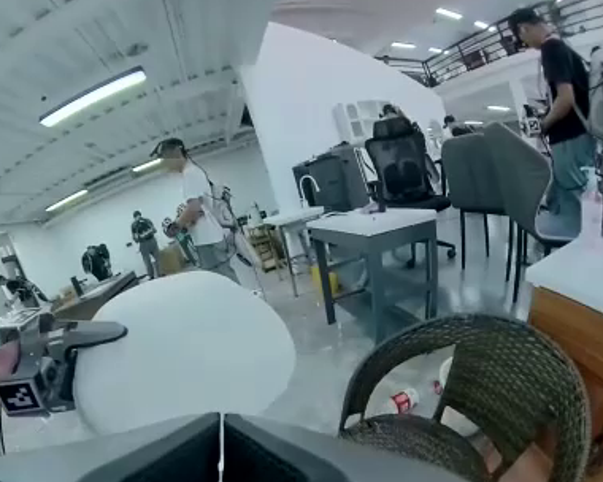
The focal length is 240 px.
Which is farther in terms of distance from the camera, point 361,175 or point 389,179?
point 361,175

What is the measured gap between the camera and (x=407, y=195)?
78.13 inches

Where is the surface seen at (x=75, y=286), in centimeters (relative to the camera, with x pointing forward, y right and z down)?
(145.6, -193.4, 29.9)

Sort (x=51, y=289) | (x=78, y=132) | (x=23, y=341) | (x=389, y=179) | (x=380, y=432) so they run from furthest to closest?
(x=51, y=289) > (x=78, y=132) > (x=389, y=179) > (x=380, y=432) > (x=23, y=341)

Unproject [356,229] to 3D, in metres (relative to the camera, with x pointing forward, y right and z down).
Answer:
(1.241, 0.269, -0.061)

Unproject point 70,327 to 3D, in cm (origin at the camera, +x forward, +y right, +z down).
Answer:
(20.7, -30.3, 10.3)

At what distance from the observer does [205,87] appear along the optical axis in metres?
3.020

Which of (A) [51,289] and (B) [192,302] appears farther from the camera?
(A) [51,289]

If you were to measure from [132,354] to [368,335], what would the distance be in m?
1.616

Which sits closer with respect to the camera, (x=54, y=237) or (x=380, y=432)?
(x=380, y=432)

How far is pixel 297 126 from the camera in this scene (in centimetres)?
346.0

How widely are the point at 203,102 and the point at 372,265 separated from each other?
159.61 inches

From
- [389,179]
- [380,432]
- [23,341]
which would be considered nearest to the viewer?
[23,341]

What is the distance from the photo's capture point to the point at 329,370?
52.42 inches

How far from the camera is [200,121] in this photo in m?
4.406

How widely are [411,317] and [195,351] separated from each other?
1446 millimetres

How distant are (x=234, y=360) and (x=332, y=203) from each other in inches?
104.87

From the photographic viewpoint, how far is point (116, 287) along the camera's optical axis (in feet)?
5.020

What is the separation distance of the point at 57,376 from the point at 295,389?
1.279 metres

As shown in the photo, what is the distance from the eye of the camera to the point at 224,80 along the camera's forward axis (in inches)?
121.23

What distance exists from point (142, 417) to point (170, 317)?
0.141 meters

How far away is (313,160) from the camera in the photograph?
9.473 ft

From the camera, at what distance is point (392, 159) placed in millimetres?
2192
